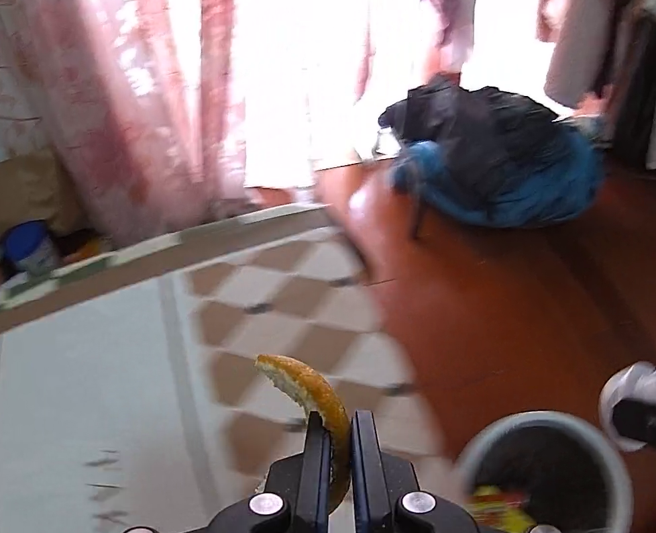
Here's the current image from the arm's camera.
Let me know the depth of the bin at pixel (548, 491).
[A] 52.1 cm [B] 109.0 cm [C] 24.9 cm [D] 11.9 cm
[A]
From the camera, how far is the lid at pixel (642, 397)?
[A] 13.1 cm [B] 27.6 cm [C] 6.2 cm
[A]
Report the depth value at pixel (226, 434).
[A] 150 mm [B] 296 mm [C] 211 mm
[B]
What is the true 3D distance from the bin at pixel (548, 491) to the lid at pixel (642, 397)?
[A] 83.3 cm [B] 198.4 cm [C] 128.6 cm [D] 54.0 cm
[D]
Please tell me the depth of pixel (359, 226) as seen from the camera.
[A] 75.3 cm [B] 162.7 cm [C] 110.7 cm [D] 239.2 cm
[C]
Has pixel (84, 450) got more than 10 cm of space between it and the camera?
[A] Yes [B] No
[A]
